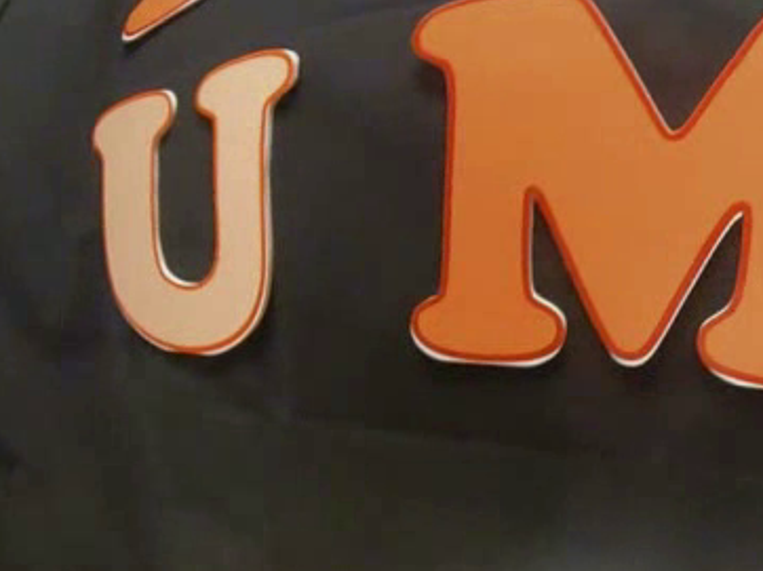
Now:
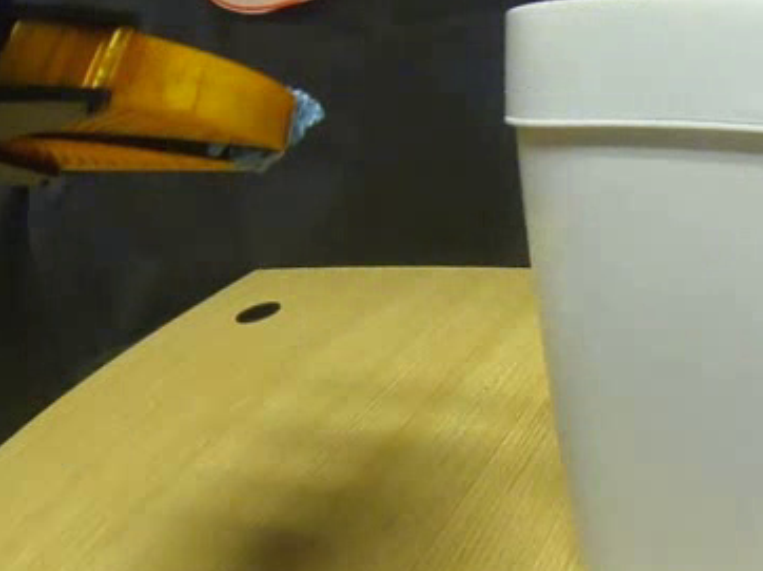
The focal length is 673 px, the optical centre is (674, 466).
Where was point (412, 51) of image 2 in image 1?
[311, 444]
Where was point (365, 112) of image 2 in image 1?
[270, 493]
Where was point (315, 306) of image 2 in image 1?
out of view
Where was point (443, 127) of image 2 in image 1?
[346, 529]
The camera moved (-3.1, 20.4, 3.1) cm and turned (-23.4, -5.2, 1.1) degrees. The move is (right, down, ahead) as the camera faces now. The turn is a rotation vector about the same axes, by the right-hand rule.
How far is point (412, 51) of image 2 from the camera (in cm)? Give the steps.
Same point in image 1: (311, 444)
Lens distortion: too large to triangulate
Depth by eye ≈ 47.5 cm
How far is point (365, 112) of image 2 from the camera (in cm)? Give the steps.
Same point in image 1: (270, 493)
Lens distortion: too large to triangulate
Depth by eye ≈ 53.6 cm
